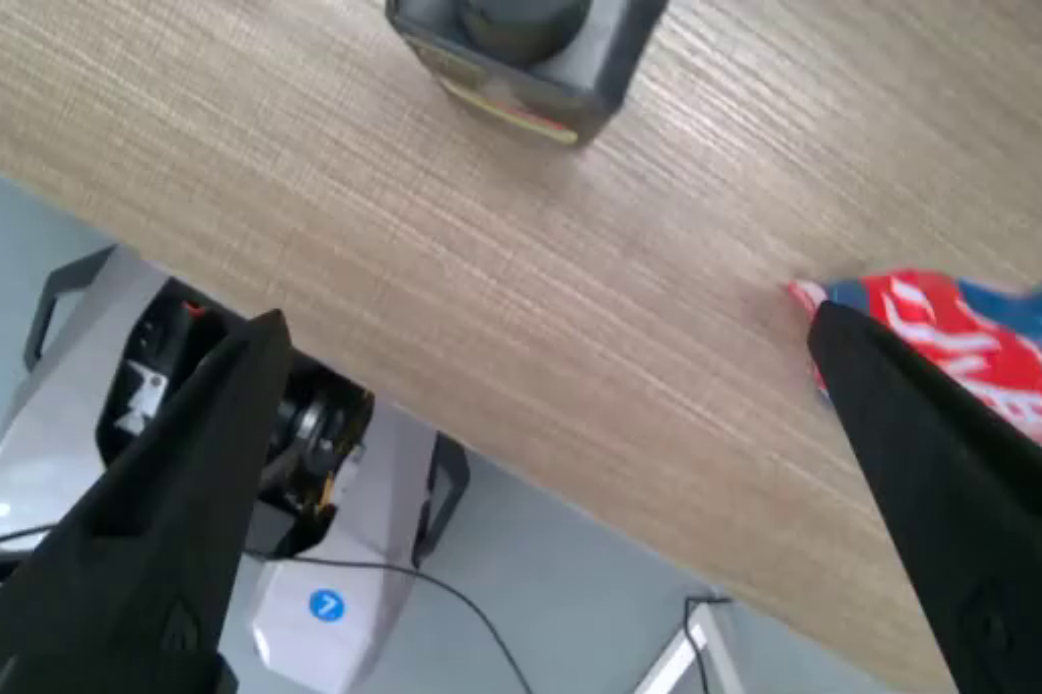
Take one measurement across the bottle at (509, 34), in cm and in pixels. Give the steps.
True span ≈ 2.6 cm
Endpoints: (465, 34), (576, 34)
Span in the image = 576 − 465 = 111 px
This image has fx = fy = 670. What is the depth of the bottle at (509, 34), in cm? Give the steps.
Depth = focal length × true span ÷ span in the image = 670 × 2.6 ÷ 111 = 15.7 cm
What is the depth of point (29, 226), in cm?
103.5
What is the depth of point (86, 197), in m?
0.272
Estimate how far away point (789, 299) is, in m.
0.265
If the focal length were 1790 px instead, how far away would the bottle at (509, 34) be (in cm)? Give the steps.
Depth = focal length × true span ÷ span in the image = 1790 × 2.6 ÷ 111 = 41.9 cm
